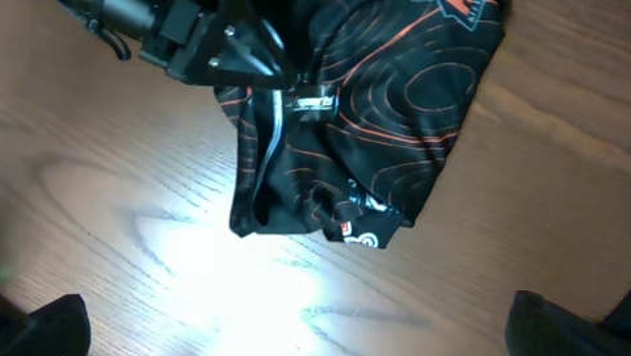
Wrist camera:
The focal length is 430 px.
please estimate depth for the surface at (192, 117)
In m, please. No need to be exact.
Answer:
0.38m.
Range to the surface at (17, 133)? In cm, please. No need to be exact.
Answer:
It's 41cm away.
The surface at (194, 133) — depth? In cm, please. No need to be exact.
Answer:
Its depth is about 38cm.
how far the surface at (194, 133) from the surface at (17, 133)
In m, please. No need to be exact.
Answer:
roughly 0.19m
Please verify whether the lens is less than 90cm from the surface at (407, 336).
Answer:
Yes.
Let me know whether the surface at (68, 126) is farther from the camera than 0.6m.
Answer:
No.
